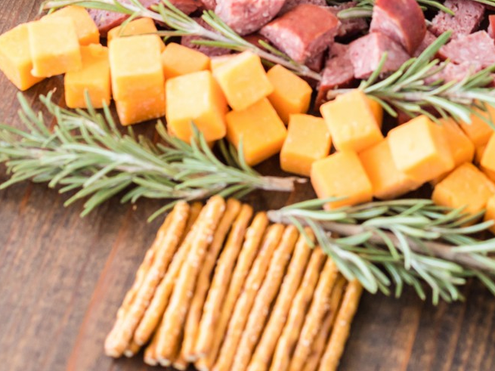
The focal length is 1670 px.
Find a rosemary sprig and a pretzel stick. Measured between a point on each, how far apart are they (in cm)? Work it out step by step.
Rosemary sprig: pixel (454, 256), depth ~ 54.0 cm
Pretzel stick: pixel (204, 285), depth ~ 53.2 cm
Offset in the image plane ~ 8.1 cm
Depth offset = 54.0 - 53.2 = 0.8 cm
Straight-line distance = sqrt(offset in the image plane**2 + depth offset**2) = sqrt(8.1**2 + 0.8**2) = 8.1 cm
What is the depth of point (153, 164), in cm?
54.9
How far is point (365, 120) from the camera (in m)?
0.548
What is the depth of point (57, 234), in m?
0.555
